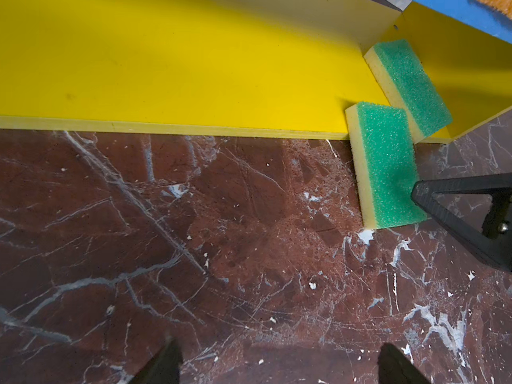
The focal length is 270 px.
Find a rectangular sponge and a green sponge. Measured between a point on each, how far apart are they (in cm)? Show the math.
Rectangular sponge: pixel (403, 78), depth ≈ 30.6 cm
Green sponge: pixel (379, 126), depth ≈ 26.3 cm
Difference across the image ≈ 7.7 cm
Depth difference = 30.6 - 26.3 = 4.3 cm
Straight-line distance = sqrt(difference across the image^2 + depth difference^2) = sqrt(7.7^2 + 4.3^2) = 8.8 cm
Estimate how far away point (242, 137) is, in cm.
22.7
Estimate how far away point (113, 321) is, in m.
0.152
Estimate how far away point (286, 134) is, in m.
0.242
